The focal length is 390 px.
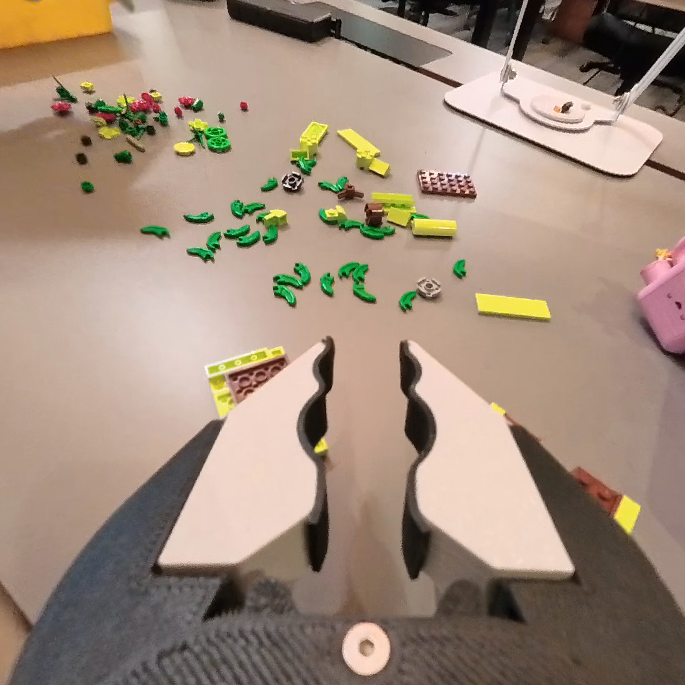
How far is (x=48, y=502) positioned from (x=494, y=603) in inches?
7.02

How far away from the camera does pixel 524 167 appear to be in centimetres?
38.4

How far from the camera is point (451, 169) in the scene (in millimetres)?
371

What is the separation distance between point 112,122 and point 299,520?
1.366ft

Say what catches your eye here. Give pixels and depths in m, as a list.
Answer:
- flat lime tile (512, 305): 0.253 m
- brown studded plate (446, 185): 0.345 m
- white lamp stand (558, 124): 0.436 m
- grey table (54, 316): 0.227 m
- black bar (286, 16): 0.547 m

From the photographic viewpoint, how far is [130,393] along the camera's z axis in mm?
198

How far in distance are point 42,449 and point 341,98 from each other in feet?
1.416

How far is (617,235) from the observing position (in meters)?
0.320

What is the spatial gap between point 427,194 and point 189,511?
0.326 meters

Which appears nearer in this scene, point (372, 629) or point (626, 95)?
point (372, 629)

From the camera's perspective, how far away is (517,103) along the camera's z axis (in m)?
0.479

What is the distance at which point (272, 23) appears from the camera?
22.08 inches

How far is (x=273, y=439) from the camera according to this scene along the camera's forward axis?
0.288ft

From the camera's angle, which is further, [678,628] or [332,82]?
[332,82]

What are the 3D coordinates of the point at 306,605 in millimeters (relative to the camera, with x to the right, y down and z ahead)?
(-13, 101, 141)

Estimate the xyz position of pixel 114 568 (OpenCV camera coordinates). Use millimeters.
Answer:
(-36, 37, 62)

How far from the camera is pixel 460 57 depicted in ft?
1.903
